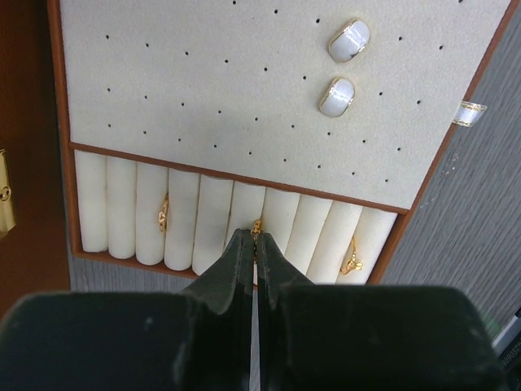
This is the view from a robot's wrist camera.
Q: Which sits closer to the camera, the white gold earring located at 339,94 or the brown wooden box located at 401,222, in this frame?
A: The closer one is the white gold earring.
